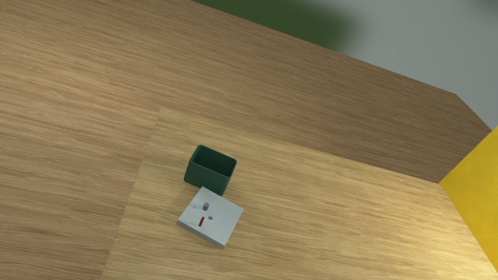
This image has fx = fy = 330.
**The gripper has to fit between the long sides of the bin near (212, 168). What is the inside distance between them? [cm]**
9.3

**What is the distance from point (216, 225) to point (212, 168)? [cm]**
24.2

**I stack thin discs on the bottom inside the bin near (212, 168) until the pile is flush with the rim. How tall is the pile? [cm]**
8.9

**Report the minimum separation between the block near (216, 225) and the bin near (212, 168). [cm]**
0.8

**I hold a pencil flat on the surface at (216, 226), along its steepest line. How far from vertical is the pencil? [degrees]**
90

